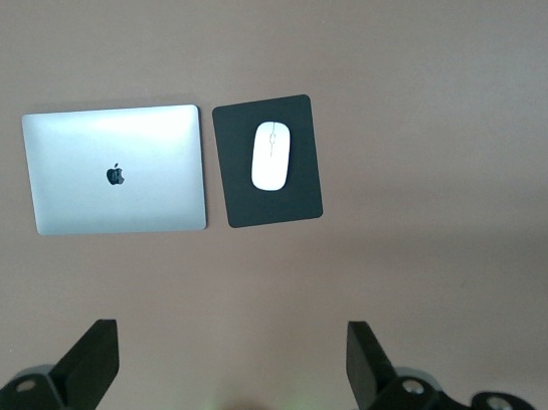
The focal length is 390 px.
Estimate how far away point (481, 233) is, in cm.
66.3
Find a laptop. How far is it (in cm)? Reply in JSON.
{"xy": [111, 170], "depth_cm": 66.5}
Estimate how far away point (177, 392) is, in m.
0.733
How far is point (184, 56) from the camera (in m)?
0.637
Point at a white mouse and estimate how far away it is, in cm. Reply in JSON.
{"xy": [269, 165], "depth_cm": 63.9}
